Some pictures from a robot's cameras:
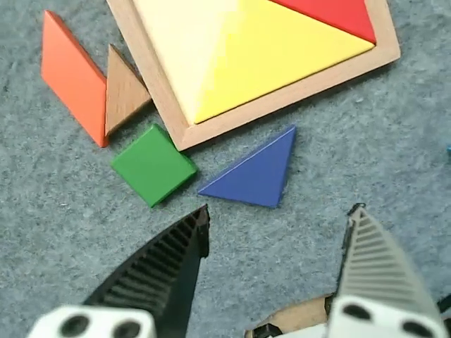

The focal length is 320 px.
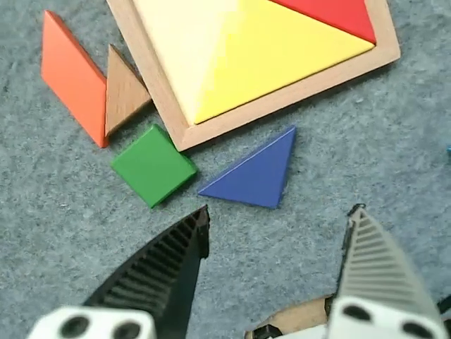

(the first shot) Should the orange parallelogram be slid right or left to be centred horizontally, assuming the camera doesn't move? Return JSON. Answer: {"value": "right"}
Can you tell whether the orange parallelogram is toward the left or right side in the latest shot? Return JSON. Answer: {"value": "left"}
